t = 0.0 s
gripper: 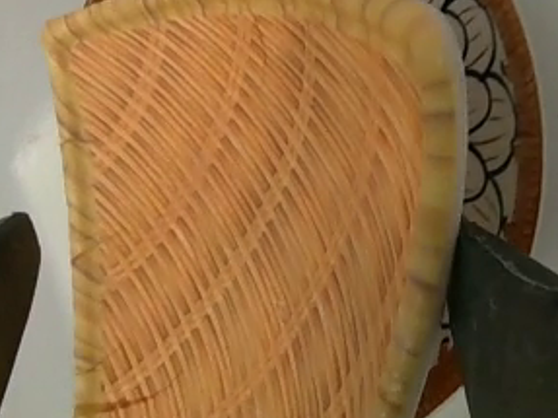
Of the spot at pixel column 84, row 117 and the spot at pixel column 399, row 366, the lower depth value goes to the spot at pixel column 399, row 366.
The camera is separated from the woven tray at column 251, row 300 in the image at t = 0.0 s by 198 mm.
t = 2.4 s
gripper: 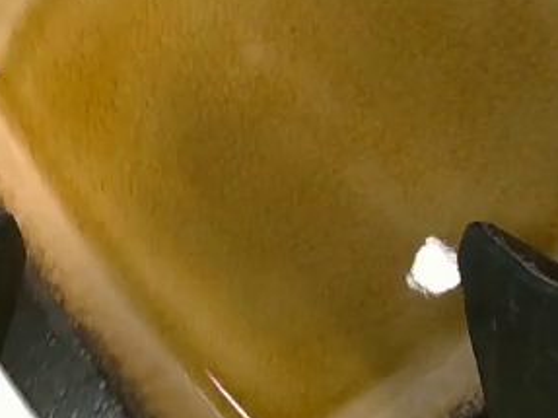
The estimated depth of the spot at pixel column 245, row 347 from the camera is 190 mm.
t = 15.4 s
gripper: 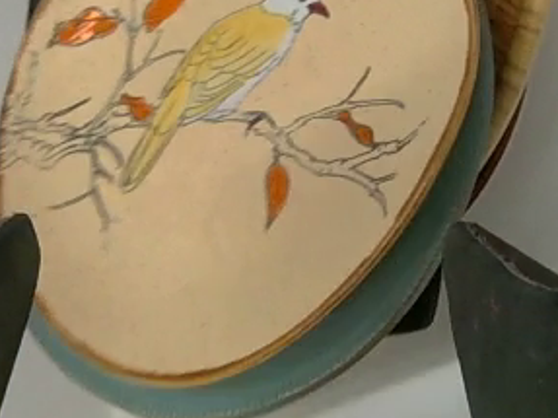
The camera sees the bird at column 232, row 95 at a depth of 271 mm.
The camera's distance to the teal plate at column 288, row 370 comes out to 236 mm.
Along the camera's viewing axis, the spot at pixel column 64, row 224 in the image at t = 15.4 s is 302 mm out.
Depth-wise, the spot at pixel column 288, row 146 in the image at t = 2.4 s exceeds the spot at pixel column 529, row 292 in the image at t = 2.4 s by 61 mm.
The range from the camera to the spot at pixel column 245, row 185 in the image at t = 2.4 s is 183 mm.
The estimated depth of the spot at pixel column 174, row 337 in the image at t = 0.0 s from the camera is 213 mm.
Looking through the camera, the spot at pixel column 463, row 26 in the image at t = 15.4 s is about 221 mm away.
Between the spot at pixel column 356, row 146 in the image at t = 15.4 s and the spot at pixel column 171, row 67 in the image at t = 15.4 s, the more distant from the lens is the spot at pixel column 171, row 67 in the image at t = 15.4 s.
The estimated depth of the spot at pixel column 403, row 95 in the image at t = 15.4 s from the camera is 228 mm.
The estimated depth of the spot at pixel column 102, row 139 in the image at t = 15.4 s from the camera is 308 mm.
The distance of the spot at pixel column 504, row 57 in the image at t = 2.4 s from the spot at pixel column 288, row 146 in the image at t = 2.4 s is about 53 mm.
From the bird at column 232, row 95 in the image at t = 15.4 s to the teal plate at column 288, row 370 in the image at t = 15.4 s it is 98 mm.
